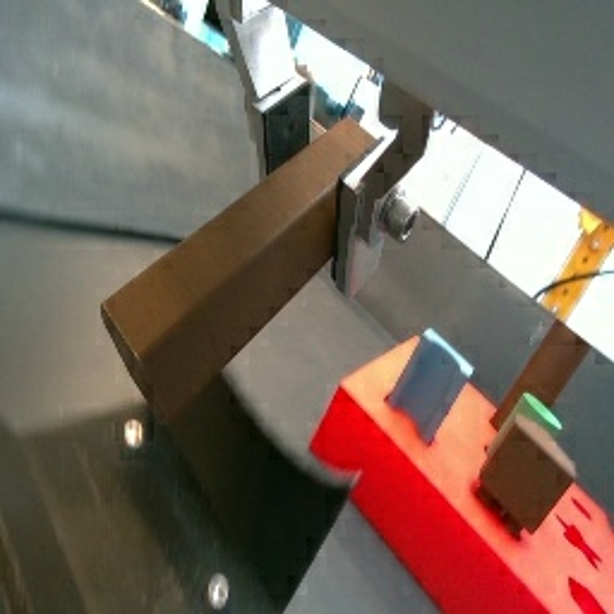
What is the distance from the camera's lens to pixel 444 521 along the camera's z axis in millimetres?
237

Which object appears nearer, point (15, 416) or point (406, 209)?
point (406, 209)

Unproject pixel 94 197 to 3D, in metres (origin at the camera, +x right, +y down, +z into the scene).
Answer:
(-0.185, -0.074, 0.334)

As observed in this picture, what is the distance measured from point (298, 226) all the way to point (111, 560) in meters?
0.130

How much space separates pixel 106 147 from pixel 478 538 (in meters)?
0.385

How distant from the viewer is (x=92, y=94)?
34.6 cm

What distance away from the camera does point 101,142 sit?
0.347 meters

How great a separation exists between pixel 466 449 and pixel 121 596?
0.260m

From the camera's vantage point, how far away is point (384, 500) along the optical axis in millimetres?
258

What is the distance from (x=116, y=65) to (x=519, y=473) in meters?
0.438

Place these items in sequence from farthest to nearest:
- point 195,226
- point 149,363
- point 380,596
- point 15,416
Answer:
point 195,226 > point 380,596 > point 15,416 > point 149,363

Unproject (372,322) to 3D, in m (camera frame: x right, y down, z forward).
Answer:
(0.113, 0.018, 0.581)

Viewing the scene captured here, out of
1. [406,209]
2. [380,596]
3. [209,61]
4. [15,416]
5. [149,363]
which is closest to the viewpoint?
[149,363]

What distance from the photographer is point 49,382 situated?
8.08 inches

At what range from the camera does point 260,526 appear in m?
0.181

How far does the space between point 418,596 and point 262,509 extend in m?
0.130

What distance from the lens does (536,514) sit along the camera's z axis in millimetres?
236

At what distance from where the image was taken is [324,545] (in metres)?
0.230

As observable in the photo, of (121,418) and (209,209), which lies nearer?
(121,418)

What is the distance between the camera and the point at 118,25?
1.249 feet

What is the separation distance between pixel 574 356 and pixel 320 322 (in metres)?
0.262

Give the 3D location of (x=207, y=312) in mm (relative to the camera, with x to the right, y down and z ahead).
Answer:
(-26, 1, 103)

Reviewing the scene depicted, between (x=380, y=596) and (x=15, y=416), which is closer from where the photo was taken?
(x=15, y=416)
